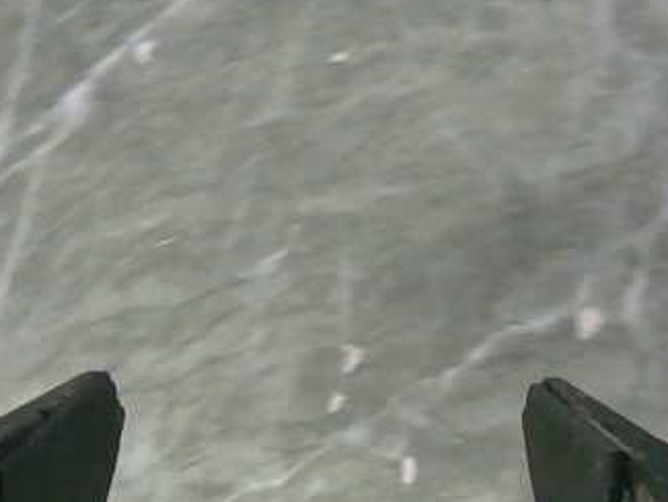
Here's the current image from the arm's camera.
Measured from the camera, the point at x=134, y=470 is 26.0 centimeters away.
A string stretched from the point at x=356, y=254 to the point at x=233, y=204 would measure 4.9 centimeters.
Between the point at x=120, y=5 and the point at x=276, y=324, the lens is nearest to the point at x=276, y=324.
The point at x=157, y=153 is at a depth of 30.1 centimeters.
Looking through the camera, the point at x=430, y=254 is about 27.4 centimeters away.
The point at x=356, y=254 has a depth from the camera of 27.7 centimeters.
From the lens, the point at x=233, y=204 is about 29.0 centimeters away.
Measured point to point, the point at x=134, y=470 and the point at x=120, y=5 are 18.2 centimeters apart.
